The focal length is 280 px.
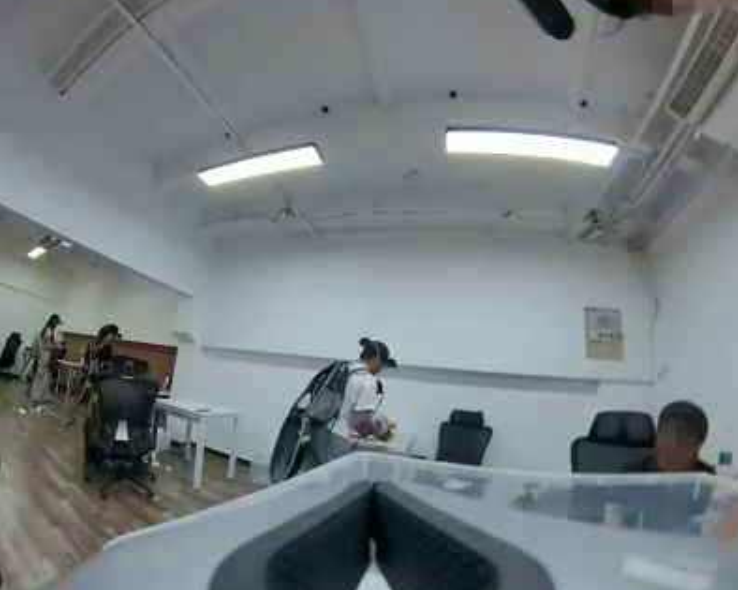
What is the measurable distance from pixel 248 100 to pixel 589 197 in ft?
10.389

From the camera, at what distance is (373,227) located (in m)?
3.314

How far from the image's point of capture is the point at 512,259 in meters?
2.857

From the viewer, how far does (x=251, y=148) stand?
2.606m

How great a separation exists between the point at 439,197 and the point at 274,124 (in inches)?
67.73

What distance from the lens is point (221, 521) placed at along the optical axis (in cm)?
15.7

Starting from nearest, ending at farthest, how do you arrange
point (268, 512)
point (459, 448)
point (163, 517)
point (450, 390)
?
point (268, 512) → point (163, 517) → point (459, 448) → point (450, 390)

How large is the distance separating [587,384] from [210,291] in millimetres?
4655

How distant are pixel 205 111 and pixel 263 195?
1.222 meters

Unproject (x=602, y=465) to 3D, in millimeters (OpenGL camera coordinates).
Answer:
(1124, -762, -961)

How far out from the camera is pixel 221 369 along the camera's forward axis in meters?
3.265

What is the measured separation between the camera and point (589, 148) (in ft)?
4.977

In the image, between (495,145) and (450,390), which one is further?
(450,390)

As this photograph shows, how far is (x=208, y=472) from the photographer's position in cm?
232.6

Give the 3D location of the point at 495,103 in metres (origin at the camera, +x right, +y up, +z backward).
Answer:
(0.968, 1.513, -1.947)

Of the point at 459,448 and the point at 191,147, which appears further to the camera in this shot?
the point at 191,147

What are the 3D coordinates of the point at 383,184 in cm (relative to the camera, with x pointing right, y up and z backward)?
(14.7, 115.9, -291.9)

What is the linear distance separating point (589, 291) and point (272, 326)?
11.610 feet

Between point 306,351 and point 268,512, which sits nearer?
point 268,512

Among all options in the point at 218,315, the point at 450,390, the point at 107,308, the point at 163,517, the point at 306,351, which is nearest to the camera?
the point at 163,517

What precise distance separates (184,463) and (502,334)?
3.668 metres

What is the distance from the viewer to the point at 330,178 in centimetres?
293.8

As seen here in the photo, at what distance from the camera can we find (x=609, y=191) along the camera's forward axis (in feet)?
7.316
